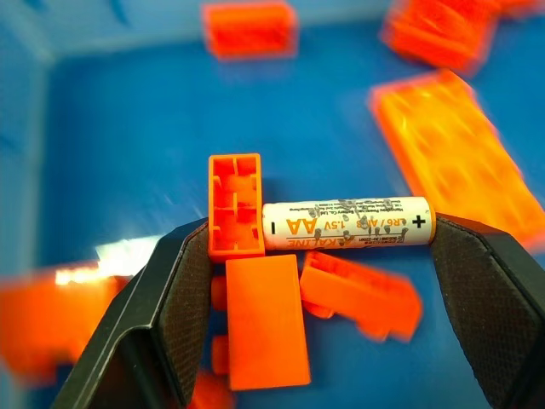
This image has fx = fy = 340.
Point to a small orange brick, then give the depth in centimeters. 236,204, 9.7 centimeters
Do you have the white AA battery in sight? Yep
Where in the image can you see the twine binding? I can't find the twine binding in this picture.
